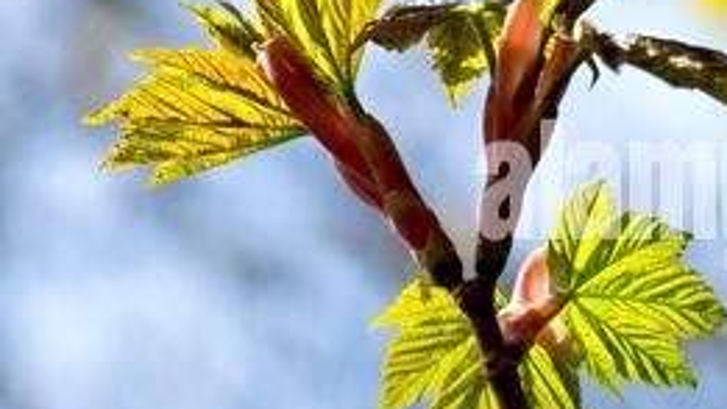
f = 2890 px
In this picture, how far from the camera is the reddish brown bud scale at (516, 59)? Round it. Answer: 0.44 m.
Range to the sycamore leaf at (196, 115)? Round it. Answer: It's roughly 0.46 m from the lens.
What's the camera depth reading for the surface at (589, 204)? Round it. Answer: Depth: 0.48 m.
Tell me the distance from the viewpoint to the surface at (405, 363). Round it. Answer: Somewhere near 0.46 m.
Need depth of the surface at (416, 232) from the camera. Round it. Answer: Depth: 0.45 m.
